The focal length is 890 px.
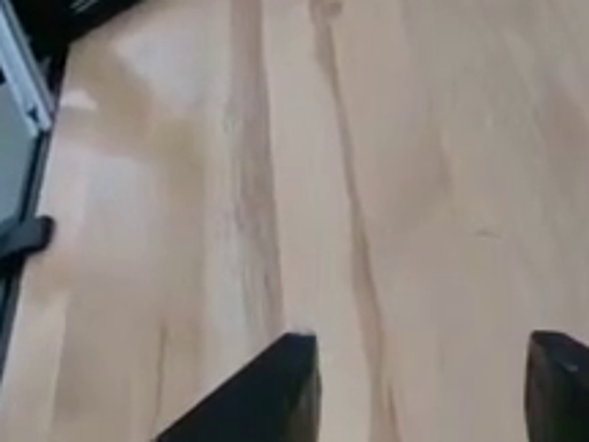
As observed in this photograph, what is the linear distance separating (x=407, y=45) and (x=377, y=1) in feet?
0.193

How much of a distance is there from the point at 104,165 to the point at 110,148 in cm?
1.5

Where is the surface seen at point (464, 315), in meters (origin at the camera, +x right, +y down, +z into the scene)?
(0.070, 0.039, 0.360)

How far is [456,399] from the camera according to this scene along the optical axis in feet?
1.111

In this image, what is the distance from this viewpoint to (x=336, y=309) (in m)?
0.400

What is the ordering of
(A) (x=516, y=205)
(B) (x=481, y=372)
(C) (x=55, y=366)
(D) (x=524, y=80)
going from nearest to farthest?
1. (B) (x=481, y=372)
2. (A) (x=516, y=205)
3. (D) (x=524, y=80)
4. (C) (x=55, y=366)

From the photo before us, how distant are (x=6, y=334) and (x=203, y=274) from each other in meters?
0.143

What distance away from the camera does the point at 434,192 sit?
412mm

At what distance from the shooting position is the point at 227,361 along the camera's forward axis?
16.42 inches

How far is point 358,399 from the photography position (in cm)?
36.3

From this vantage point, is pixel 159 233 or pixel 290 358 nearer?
pixel 290 358

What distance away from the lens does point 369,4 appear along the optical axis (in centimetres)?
54.0

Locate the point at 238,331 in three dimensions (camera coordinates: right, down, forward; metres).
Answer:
(-0.026, 0.053, 0.425)

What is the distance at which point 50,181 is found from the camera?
0.616 m

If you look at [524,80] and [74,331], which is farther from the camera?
[74,331]

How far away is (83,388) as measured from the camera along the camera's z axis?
0.460 metres

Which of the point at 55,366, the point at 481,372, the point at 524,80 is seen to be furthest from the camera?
the point at 55,366

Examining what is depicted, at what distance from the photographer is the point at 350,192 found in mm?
444

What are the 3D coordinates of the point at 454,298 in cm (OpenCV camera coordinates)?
(6.7, 3.3, 36.9)

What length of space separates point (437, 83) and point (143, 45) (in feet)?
0.963

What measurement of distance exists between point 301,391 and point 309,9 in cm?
51.2

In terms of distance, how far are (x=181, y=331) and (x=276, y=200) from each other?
0.278 feet

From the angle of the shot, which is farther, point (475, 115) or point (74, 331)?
point (74, 331)
